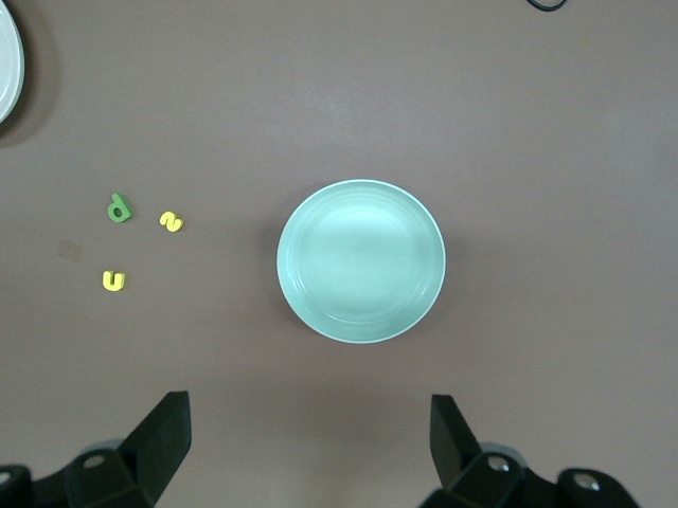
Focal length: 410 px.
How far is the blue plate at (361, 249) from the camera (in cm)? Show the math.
True size ≈ 19.6 cm
Opposite edges: (278, 261), (444, 261)
Apparent size = 444 - 278 = 166 px
Distance from the camera = focal length * true size / apparent size = 410 * 19.6 / 166 = 48.4 cm
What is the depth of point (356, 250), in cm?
49.8
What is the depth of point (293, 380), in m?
0.539
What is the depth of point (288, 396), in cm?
54.4
